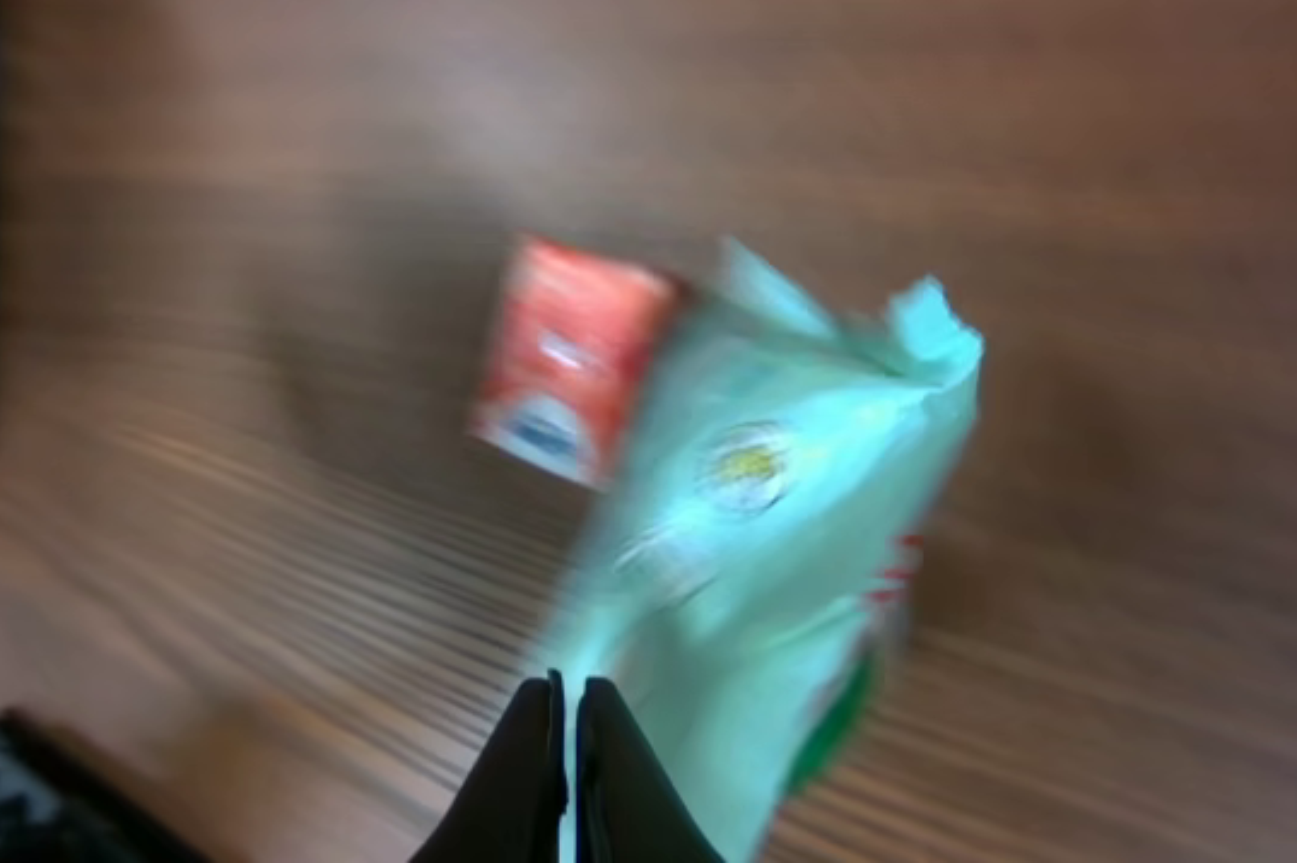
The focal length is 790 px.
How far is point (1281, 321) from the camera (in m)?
0.188
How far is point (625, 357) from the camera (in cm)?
24.9
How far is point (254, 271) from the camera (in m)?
0.375
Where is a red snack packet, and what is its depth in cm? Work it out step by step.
Position in the image: (584, 300)
Endpoints: (529, 458), (602, 257)
Size in pixels = √((602 − 529)² + (458 − 257)²) = 214 px
True size ≈ 7.1 cm
Distance from the camera = focal length × true size / size in pixels = 790 × 7.1 / 214 = 26.2 cm
